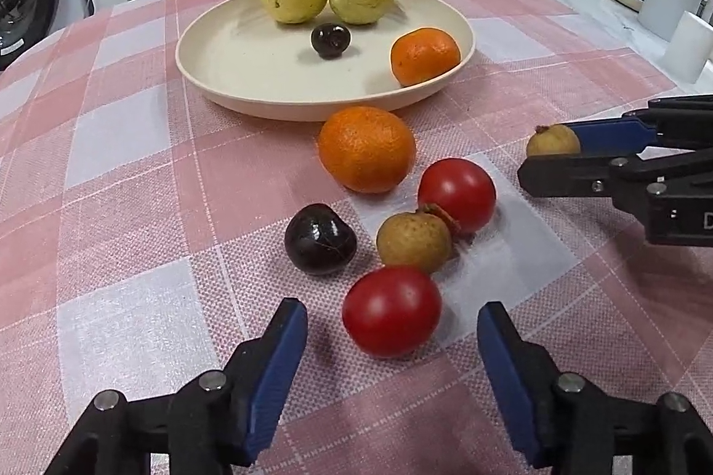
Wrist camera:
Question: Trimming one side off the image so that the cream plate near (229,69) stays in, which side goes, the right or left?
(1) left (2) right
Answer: (2) right

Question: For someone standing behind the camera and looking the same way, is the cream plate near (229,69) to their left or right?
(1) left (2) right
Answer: (1) left

